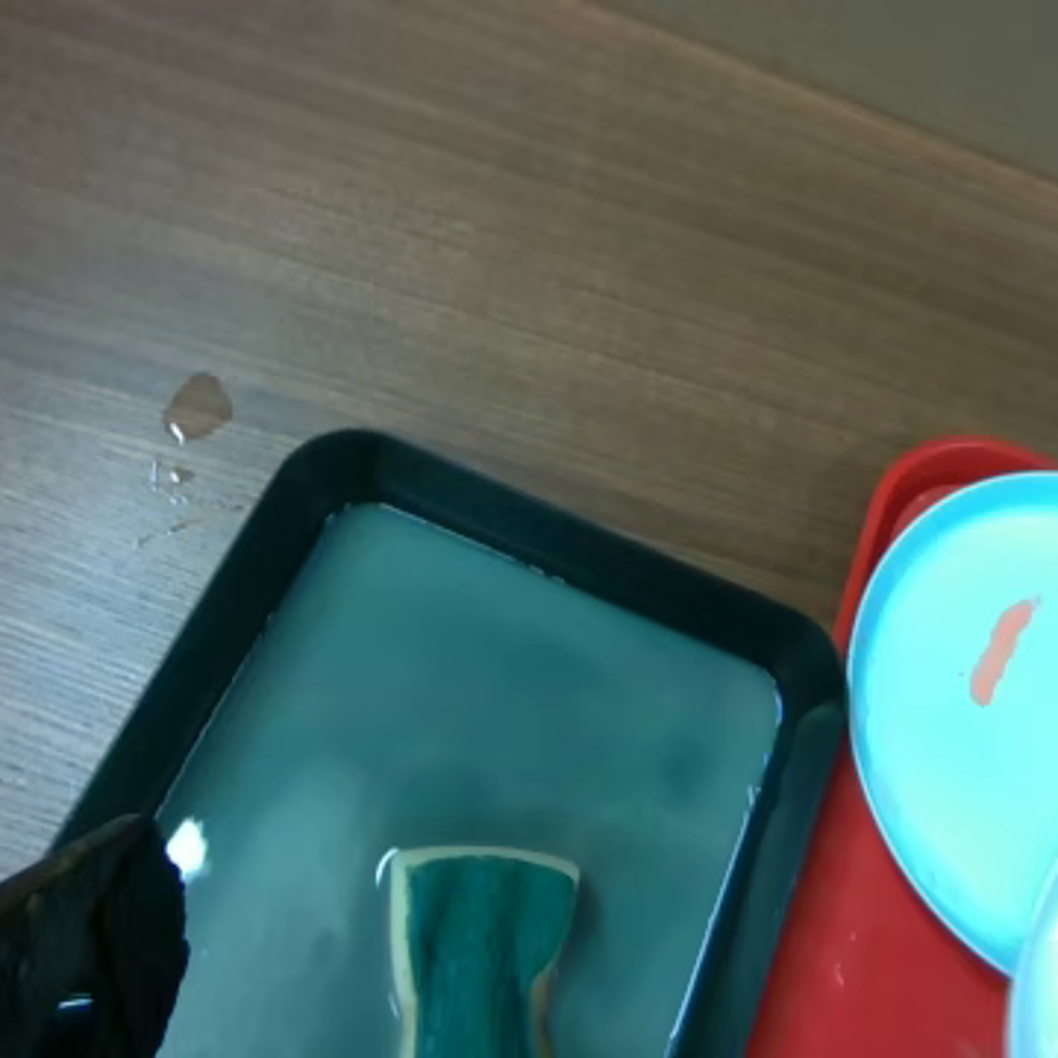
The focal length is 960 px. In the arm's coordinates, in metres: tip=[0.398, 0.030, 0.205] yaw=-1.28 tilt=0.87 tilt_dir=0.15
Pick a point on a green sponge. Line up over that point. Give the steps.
Green sponge: pixel (483, 897)
Spot straight below the gripper: (533, 907)
Gap right in the image ≈ -0.014 m
Gap up in the image ≈ 0.002 m
Image right, in the arm's axes = (cos(yaw), sin(yaw)) = (cos(-1.28), sin(-1.28)) = (0.287, -0.958)
Image up, in the arm's axes = (-sin(yaw), cos(yaw)) = (0.958, 0.287)
Move = gap right × image right + gap up × image up = -0.014 × (0.287, -0.958) + 0.002 × (0.958, 0.287) = (-0.002, 0.014) m
Target = tip + move = (0.398, 0.030) + (-0.002, 0.014) = (0.396, 0.044) m
Length of the move = √((-0.002)² + 0.014²) = 0.014 m
Lined up before the move (within 0.02 m)? 0.014 < 0.02, so yes
